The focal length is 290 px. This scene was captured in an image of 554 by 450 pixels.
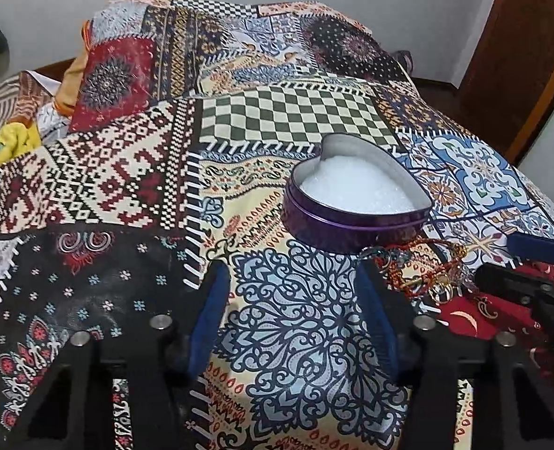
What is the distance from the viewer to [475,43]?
4.628 feet

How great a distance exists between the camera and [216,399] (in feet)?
0.396

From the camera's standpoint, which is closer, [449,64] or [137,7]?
[137,7]

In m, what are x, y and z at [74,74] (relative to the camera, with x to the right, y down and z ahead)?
(-0.441, -0.301, 0.439)

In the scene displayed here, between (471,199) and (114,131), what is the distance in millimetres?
354

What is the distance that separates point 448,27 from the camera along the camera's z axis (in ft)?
4.467

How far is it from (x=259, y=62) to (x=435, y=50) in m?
1.806

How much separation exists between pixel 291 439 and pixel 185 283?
11.0cm

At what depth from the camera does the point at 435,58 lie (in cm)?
157.7

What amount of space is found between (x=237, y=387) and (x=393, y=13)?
1868 mm

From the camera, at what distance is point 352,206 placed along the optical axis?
0.605 ft

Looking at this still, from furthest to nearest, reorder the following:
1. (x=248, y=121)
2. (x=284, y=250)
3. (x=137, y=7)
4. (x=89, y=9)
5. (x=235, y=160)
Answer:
(x=89, y=9) → (x=137, y=7) → (x=248, y=121) → (x=235, y=160) → (x=284, y=250)

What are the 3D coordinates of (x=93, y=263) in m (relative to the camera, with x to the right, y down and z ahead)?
(-0.115, 0.027, 0.153)

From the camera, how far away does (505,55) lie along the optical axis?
1.195 metres

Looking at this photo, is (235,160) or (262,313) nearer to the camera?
(262,313)

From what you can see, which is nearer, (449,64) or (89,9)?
(89,9)

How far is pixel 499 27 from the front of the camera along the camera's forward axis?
45.16 inches

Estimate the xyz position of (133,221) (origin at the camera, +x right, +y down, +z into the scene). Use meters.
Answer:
(-0.101, 0.000, 0.185)

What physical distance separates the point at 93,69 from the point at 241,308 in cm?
54.8

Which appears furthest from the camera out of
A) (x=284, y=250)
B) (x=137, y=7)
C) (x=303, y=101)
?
(x=137, y=7)

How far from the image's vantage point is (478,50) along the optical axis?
1.402 meters

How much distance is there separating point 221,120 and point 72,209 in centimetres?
15.4

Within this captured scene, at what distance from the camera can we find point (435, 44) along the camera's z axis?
1.474m
